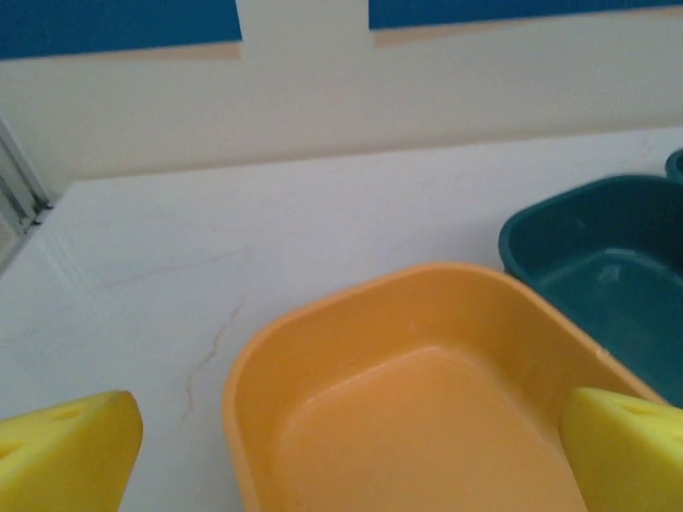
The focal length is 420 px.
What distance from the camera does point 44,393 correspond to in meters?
0.26

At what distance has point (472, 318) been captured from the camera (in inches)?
9.70

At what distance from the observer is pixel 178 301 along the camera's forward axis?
0.31 m

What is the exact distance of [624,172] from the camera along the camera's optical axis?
42.5 centimetres

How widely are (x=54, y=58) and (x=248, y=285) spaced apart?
0.30 m

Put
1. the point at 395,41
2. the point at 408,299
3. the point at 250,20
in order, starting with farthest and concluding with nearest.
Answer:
1. the point at 395,41
2. the point at 250,20
3. the point at 408,299

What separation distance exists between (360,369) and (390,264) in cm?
11.0

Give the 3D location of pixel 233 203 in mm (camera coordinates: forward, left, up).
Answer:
(414, 107, 52)

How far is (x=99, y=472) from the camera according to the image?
3.19 inches

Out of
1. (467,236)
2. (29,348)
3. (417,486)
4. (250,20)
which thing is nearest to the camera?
(417,486)

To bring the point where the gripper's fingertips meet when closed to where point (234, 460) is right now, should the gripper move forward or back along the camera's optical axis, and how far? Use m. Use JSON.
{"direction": "forward", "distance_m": 0.064}

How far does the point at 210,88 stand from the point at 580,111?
41.8 centimetres

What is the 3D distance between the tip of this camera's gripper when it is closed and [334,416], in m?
0.15

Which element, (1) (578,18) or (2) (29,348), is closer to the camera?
(2) (29,348)

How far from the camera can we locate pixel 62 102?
41.7 centimetres

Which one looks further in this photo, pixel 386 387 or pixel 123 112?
pixel 123 112

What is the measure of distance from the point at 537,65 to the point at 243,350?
1.436 ft

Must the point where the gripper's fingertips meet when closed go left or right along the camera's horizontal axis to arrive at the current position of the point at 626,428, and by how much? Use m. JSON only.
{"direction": "right", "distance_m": 0.048}

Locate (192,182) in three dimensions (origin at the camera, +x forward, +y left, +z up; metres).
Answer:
(0.447, 0.160, 0.078)

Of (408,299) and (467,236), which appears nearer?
(408,299)

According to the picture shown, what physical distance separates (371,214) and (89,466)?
0.33 meters

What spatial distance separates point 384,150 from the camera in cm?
49.4

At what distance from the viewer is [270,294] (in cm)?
31.6

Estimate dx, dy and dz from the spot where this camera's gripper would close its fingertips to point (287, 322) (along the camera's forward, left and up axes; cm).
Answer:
(11.4, 2.9, 0.2)

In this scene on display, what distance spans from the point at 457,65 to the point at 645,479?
1.463 ft

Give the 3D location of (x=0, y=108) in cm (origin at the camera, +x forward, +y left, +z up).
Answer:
(41.4, 34.1, 14.7)

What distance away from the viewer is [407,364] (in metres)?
0.26
